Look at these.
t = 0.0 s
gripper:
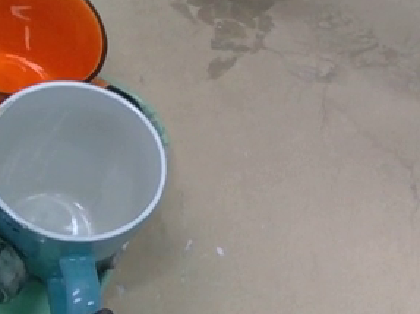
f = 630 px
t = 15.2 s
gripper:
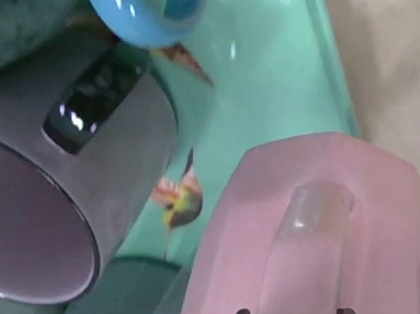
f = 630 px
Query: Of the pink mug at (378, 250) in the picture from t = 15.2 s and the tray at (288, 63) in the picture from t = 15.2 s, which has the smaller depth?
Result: The pink mug, it seems.
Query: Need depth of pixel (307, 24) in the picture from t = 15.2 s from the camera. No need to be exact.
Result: 0.25m or so.
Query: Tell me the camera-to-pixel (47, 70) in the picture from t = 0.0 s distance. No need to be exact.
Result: It's about 0.42m away.
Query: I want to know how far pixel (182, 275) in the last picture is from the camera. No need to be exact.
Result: Estimated at 0.33m.
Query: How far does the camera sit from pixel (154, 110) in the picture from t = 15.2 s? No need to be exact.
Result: I'd say 0.28m.
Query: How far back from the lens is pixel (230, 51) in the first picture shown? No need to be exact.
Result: It's about 0.51m away.
